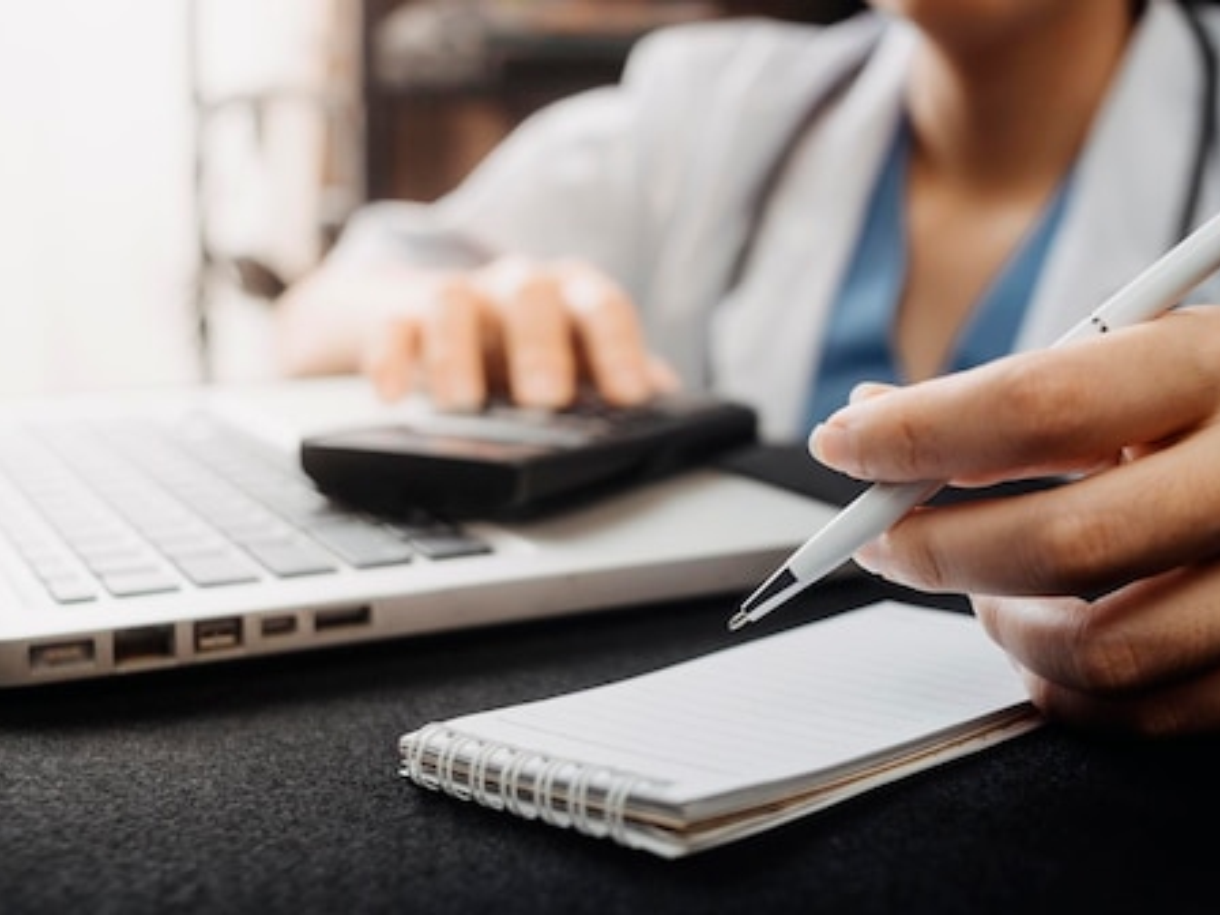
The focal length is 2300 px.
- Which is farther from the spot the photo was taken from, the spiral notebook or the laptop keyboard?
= laptop keyboard
